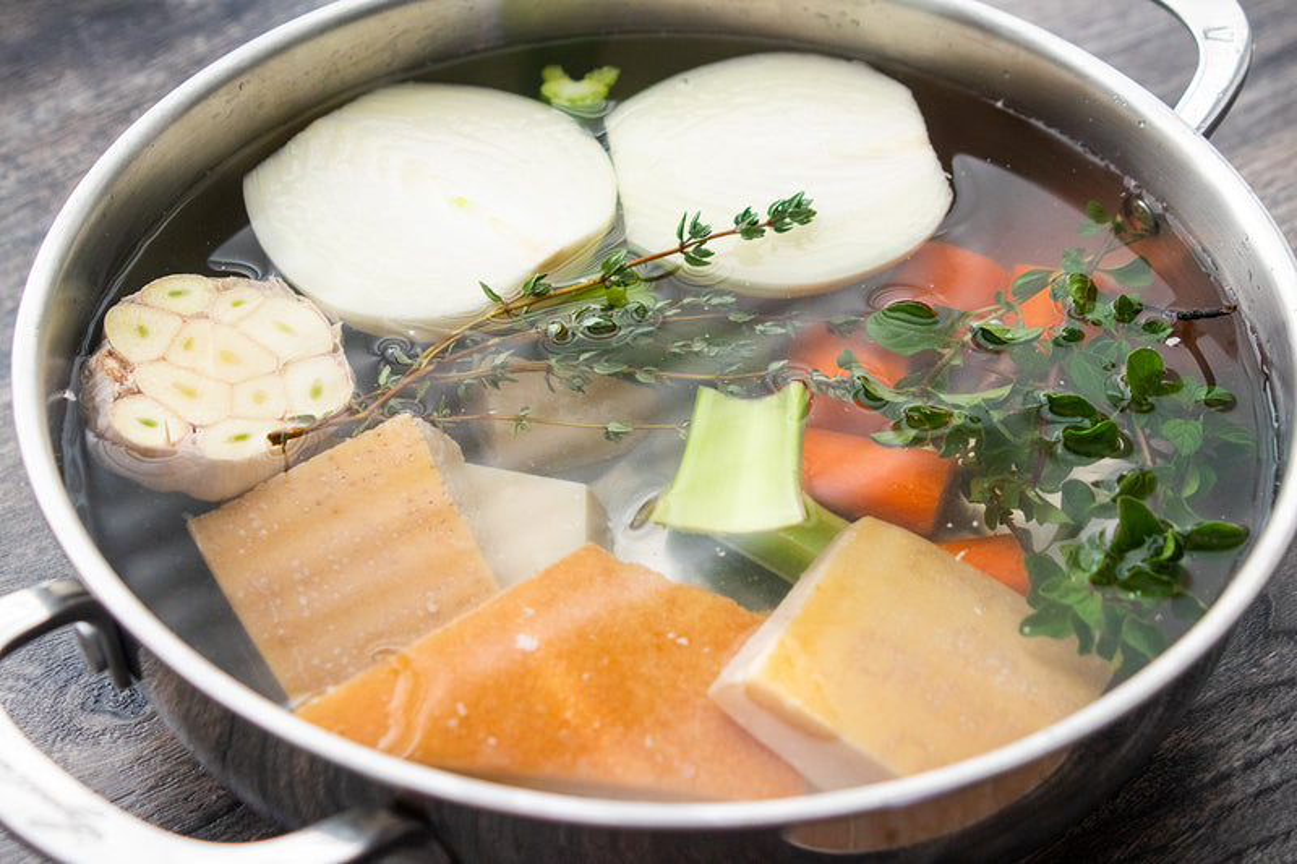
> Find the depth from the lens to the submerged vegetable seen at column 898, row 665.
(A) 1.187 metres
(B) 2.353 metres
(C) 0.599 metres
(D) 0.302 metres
(D) 0.302 metres
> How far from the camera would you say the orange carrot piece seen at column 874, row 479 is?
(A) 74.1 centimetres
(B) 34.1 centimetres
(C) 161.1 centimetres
(B) 34.1 centimetres
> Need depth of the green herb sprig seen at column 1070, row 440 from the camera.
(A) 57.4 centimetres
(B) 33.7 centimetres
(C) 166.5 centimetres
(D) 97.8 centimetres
(B) 33.7 centimetres
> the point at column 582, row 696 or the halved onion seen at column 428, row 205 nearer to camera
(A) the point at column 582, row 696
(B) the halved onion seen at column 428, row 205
(A) the point at column 582, row 696
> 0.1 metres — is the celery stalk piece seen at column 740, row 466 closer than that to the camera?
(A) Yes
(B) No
(B) No
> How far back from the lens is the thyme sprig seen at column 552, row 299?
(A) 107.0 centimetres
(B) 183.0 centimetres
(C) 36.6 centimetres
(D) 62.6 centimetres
(C) 36.6 centimetres
